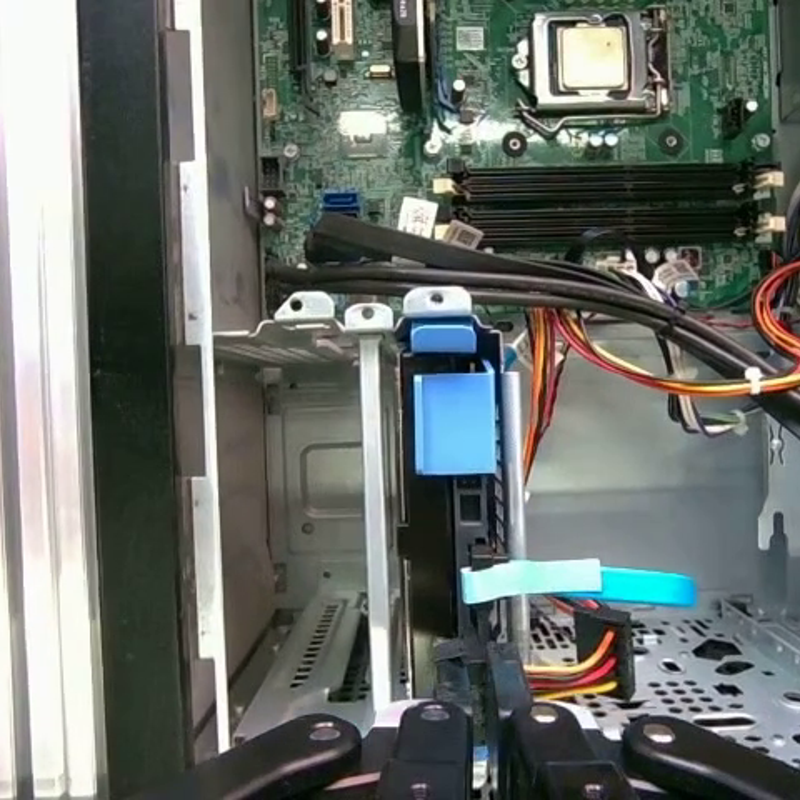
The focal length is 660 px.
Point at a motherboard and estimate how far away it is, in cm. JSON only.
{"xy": [524, 124], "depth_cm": 31.2}
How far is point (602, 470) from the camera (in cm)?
33.1
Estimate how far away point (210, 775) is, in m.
0.089
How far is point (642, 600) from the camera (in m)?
0.167
